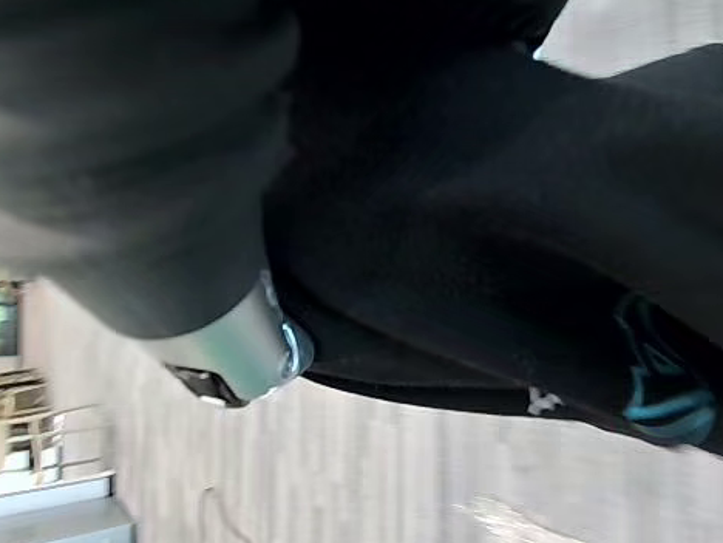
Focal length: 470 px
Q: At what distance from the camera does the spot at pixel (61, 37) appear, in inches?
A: 1.9 in
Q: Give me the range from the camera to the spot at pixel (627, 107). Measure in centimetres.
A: 9.8 cm
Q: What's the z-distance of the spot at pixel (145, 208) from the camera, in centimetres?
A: 6.4 cm
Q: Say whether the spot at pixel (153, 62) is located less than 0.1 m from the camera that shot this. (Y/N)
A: Y
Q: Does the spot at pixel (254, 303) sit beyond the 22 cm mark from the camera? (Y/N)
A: N
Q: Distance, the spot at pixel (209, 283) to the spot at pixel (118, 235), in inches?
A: 0.7 in
